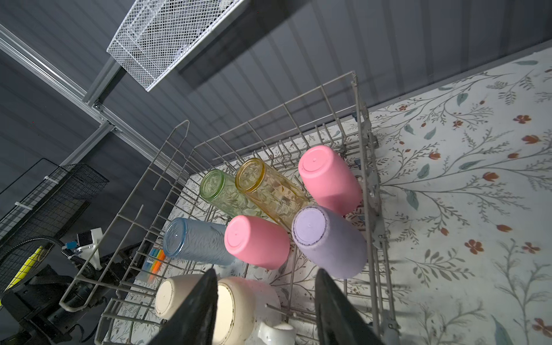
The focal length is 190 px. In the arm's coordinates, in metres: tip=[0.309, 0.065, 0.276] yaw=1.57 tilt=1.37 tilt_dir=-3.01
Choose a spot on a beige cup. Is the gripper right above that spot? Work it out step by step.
Beige cup: at (175, 289)
Where the gripper would land: below the image
Offset right in the image ≈ -0.257 m
Offset up in the image ≈ 0.082 m
Image right, in the arm's axes = (cos(yaw), sin(yaw)) = (cos(1.57), sin(1.57)) = (0.001, 1.000)
Image up, in the arm's axes = (-sin(yaw), cos(yaw)) = (-1.000, 0.001)
Move = offset right · image right + offset up · image up = -0.257 · (0.001, 1.000) + 0.082 · (-1.000, 0.001) = (-0.082, -0.257) m
Goal = tip + move = (0.309, 0.065) + (-0.082, -0.257) = (0.227, -0.192) m
Distance to move = √((-0.082)² + (-0.257)²) = 0.270 m
Lined up (within 0.02 m)? 0.270 ≥ 0.02, so no
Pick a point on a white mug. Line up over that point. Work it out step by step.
White mug: at (248, 324)
Where the gripper would land: below the image
Offset right in the image ≈ -0.128 m
Offset up in the image ≈ 0.027 m
Image right, in the arm's axes = (cos(yaw), sin(yaw)) = (cos(1.57), sin(1.57)) = (0.001, 1.000)
Image up, in the arm's axes = (-sin(yaw), cos(yaw)) = (-1.000, 0.001)
Move = offset right · image right + offset up · image up = -0.128 · (0.001, 1.000) + 0.027 · (-1.000, 0.001) = (-0.027, -0.128) m
Goal = tip + move = (0.309, 0.065) + (-0.027, -0.128) = (0.282, -0.063) m
Distance to move = √((-0.027)² + (-0.128)²) = 0.131 m
Already lined up (within 0.02 m)? 0.131 ≥ 0.02, so no
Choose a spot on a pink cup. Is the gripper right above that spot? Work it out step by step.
Pink cup: at (256, 239)
Where the gripper would land: below the image
Offset right in the image ≈ -0.106 m
Offset up in the image ≈ 0.122 m
Image right, in the arm's axes = (cos(yaw), sin(yaw)) = (cos(1.57), sin(1.57)) = (0.001, 1.000)
Image up, in the arm's axes = (-sin(yaw), cos(yaw)) = (-1.000, 0.001)
Move = offset right · image right + offset up · image up = -0.106 · (0.001, 1.000) + 0.122 · (-1.000, 0.001) = (-0.122, -0.106) m
Goal = tip + move = (0.309, 0.065) + (-0.122, -0.106) = (0.187, -0.041) m
Distance to move = √((-0.122)² + (-0.106)²) = 0.162 m
Lined up (within 0.02 m)? 0.162 ≥ 0.02, so no
